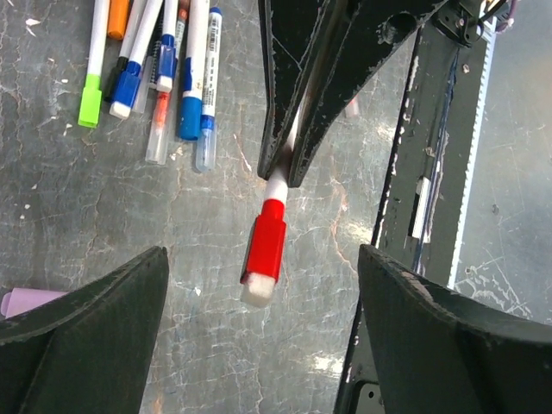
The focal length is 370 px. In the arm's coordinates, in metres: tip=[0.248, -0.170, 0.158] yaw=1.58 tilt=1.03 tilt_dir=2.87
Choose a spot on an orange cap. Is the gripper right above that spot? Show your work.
Orange cap: pixel (116, 26)
Spot straight below the gripper: (261, 254)
Error right in the picture ≈ -0.051 m
Error up in the picture ≈ 0.159 m
Picture right, in the arm's axes = (cos(yaw), sin(yaw)) = (cos(1.58), sin(1.58)) = (-0.009, 1.000)
Picture up, in the arm's axes = (-sin(yaw), cos(yaw)) = (-1.000, -0.009)
Move = error right × picture right + error up × picture up = -0.051 × (-0.009, 1.000) + 0.159 × (-1.000, -0.009) = (-0.159, -0.052) m
Goal = tip + move = (0.248, -0.170) + (-0.159, -0.052) = (0.089, -0.222) m
Length of the move = √((-0.159)² + (-0.052)²) = 0.167 m
Lined up (within 0.02 m)? 0.167 ≥ 0.02, so no
